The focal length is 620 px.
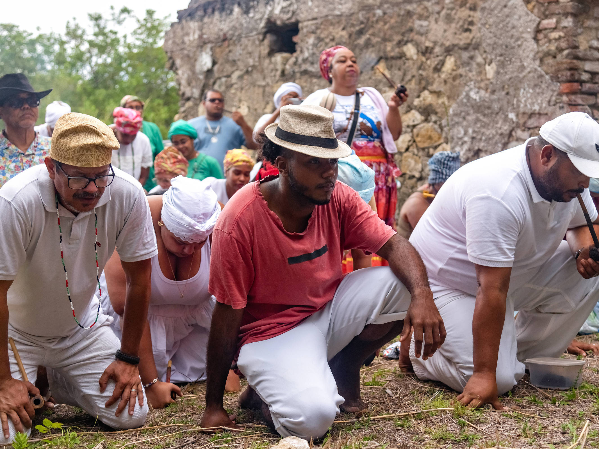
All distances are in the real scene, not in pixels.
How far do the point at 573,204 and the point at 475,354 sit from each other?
0.96m

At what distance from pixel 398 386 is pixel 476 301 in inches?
29.0

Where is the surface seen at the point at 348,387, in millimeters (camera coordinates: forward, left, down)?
(2948, -236, 778)

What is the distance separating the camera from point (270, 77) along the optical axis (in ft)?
25.4

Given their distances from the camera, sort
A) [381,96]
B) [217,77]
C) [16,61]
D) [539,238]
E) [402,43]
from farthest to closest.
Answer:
1. [16,61]
2. [217,77]
3. [402,43]
4. [381,96]
5. [539,238]

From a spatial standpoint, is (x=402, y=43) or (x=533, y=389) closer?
(x=533, y=389)

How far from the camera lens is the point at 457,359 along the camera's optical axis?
3160mm

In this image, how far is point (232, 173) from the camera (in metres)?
4.85

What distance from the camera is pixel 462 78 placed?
6.07 metres

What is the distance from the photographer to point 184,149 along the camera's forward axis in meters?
5.71

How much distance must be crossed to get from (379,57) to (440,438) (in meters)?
4.88

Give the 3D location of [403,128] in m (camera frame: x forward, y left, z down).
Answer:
(6.57, -1.11, -1.02)

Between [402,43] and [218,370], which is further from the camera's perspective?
[402,43]

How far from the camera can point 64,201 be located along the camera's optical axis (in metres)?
2.58

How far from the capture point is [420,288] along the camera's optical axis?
266cm

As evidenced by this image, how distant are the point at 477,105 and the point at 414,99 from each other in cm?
70

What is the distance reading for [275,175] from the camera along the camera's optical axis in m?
2.91

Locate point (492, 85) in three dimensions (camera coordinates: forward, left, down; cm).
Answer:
(587, -183, -132)

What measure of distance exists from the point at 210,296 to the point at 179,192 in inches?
27.4

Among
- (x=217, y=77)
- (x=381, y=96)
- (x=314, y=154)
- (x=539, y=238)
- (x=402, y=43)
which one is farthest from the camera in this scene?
(x=217, y=77)

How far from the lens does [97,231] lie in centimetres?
275

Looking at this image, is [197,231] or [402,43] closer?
[197,231]

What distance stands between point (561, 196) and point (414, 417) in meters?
1.25
